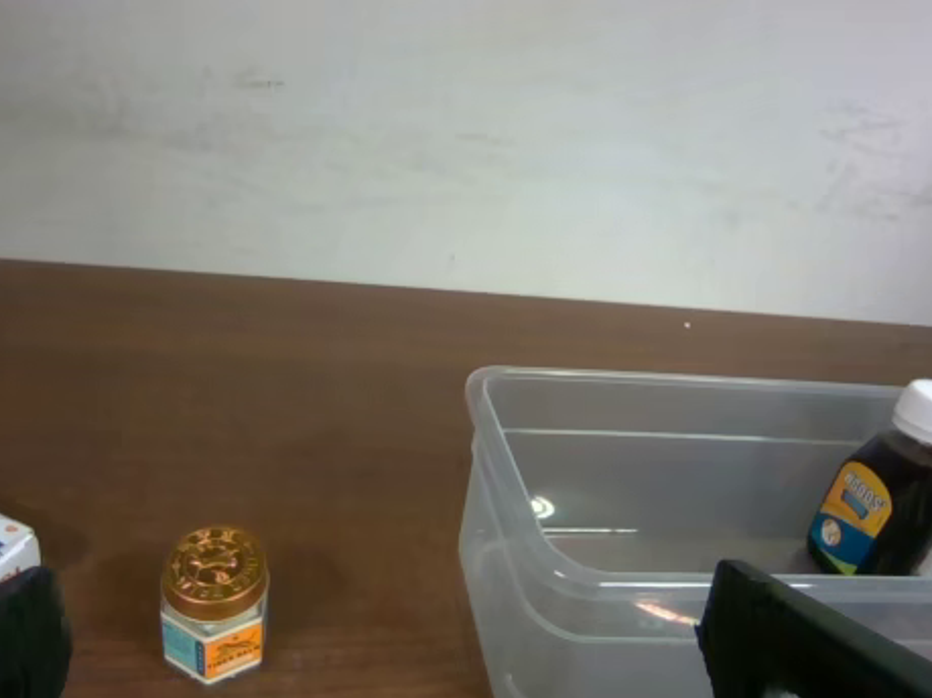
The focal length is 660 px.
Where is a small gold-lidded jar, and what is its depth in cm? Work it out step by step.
Pixel: (216, 567)
Edge pixels: (214, 526), (214, 682)
Span in the image = 682 - 526 = 156 px
Physical span ~ 6.0 cm
Distance = focal length * physical span / span in the image = 660 * 6.0 / 156 = 25.4 cm
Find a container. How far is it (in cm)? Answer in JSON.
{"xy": [648, 475], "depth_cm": 34.8}
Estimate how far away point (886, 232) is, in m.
0.660
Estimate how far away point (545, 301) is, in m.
0.648
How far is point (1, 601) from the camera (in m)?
0.080
